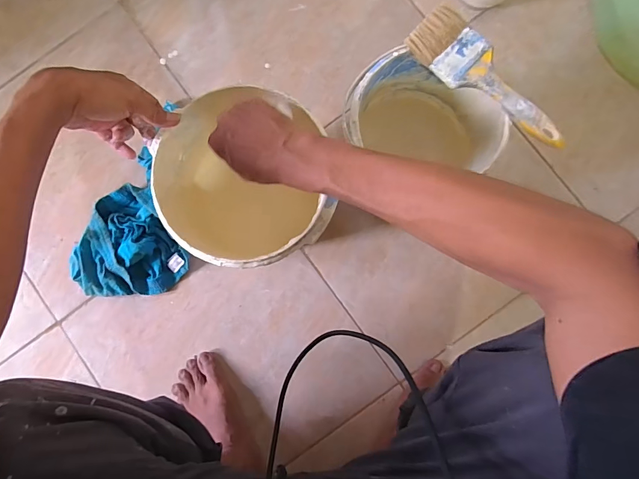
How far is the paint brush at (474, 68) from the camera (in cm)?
41.8
